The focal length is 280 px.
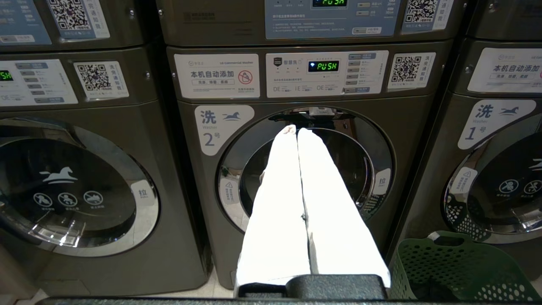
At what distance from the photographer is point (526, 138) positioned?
759 mm

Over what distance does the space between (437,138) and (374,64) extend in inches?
12.72

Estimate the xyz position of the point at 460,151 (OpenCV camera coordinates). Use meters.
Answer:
(0.534, -0.011, 0.781)

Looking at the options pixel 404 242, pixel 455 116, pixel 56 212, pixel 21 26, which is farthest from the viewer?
pixel 404 242

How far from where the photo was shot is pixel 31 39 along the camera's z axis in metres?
0.57

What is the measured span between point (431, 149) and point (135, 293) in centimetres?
120.8

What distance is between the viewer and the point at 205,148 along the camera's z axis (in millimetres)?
752

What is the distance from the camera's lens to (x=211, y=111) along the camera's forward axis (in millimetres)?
690

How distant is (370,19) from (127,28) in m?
0.52

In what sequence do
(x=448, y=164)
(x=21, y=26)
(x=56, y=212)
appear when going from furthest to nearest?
(x=56, y=212), (x=448, y=164), (x=21, y=26)

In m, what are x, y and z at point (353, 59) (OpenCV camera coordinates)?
(0.184, -0.217, 0.627)

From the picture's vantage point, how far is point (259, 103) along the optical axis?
678 millimetres

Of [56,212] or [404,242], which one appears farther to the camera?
[404,242]

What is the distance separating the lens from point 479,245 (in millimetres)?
978

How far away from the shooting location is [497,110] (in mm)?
706

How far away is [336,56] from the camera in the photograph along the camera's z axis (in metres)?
0.62

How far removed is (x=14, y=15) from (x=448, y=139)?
104.9cm

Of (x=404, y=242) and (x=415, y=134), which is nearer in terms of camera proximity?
(x=415, y=134)

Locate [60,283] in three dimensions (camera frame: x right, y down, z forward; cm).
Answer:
(-83.2, 50.5, 108.5)

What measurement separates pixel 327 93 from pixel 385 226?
0.58m

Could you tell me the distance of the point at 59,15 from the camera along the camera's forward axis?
1.816 feet

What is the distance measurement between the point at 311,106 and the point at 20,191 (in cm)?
88.7

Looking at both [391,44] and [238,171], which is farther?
[238,171]
